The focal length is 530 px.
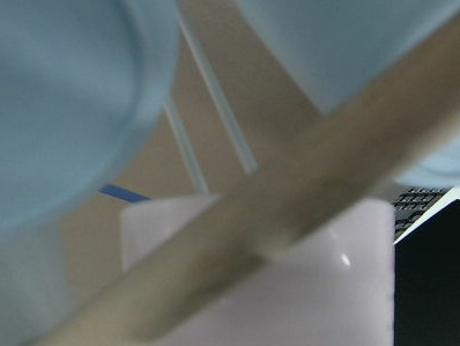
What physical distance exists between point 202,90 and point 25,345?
215mm

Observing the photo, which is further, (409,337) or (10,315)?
(409,337)

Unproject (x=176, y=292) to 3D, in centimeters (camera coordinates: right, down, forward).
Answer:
(-0.9, 1.9, 8.5)

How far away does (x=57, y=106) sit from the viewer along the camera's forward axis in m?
0.069

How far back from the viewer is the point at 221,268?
81 millimetres

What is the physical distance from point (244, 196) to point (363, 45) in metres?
0.033

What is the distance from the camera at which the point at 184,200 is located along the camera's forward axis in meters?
0.109

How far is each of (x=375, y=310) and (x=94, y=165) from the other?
0.067 metres

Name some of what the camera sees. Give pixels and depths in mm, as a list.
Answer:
- dowel (303,216): 76 mm

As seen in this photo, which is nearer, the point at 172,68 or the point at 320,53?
the point at 172,68

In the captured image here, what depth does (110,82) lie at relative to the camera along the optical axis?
6.9 cm

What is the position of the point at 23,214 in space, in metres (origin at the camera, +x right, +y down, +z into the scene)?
(-0.030, 0.006, 0.077)

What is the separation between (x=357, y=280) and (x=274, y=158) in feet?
0.136

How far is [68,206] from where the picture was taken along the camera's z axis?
80 mm

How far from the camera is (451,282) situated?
443 millimetres

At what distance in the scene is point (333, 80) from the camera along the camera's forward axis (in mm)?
97

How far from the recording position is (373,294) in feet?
0.367

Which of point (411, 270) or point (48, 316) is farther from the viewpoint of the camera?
point (411, 270)
